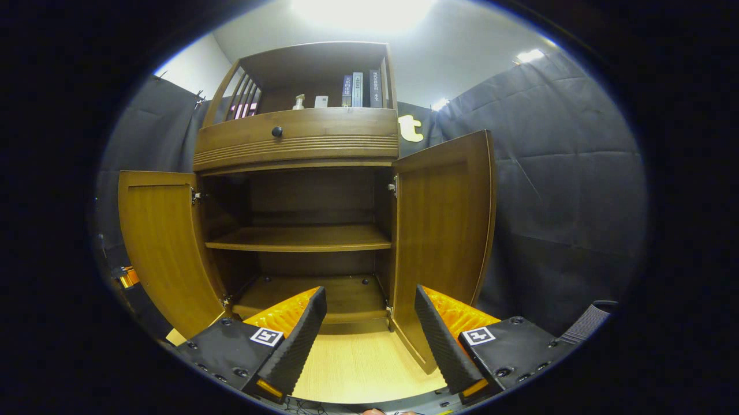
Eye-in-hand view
What's the range from the camera to the surface at column 275, row 283?
[A] 0.19 metres
[B] 0.67 metres
[C] 1.25 metres
[D] 0.35 metres
[B] 0.67 metres
The surface at column 443, row 114 — depth?
[A] 1.22 metres
[B] 4.69 metres
[C] 9.21 metres
[D] 2.39 metres
[A] 1.22 metres
What's the straight distance from the surface at column 275, row 283 over to the surface at column 277, row 149?
[A] 0.63 metres
[B] 0.36 metres
[C] 1.09 metres
[A] 0.63 metres
